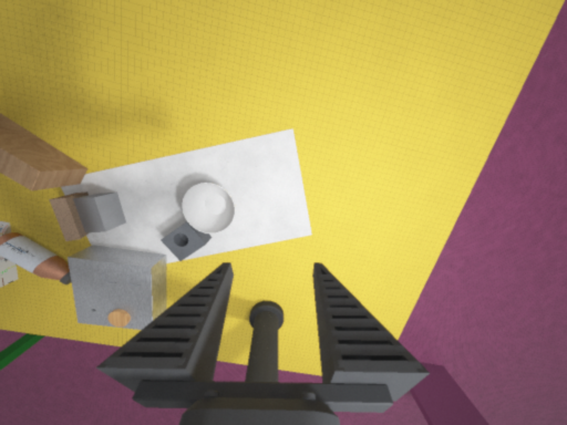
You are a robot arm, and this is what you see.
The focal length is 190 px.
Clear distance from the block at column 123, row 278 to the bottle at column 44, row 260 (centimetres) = 2.6
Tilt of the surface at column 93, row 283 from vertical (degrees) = 90
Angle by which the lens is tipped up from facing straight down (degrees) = 16
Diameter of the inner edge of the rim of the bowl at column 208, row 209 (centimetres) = 10.3
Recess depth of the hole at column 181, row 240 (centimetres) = 2.7
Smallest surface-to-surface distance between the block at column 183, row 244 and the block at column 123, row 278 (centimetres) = 4.6
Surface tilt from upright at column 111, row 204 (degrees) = 0
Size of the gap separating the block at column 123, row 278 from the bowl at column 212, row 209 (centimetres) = 12.5
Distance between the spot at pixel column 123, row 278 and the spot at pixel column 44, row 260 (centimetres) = 18.3
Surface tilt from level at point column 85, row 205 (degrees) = 0
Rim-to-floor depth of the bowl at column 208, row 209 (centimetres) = 4.0
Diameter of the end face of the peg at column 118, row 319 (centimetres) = 4.3
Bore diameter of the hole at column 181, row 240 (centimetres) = 3.1
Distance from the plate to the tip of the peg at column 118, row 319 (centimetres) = 0.7
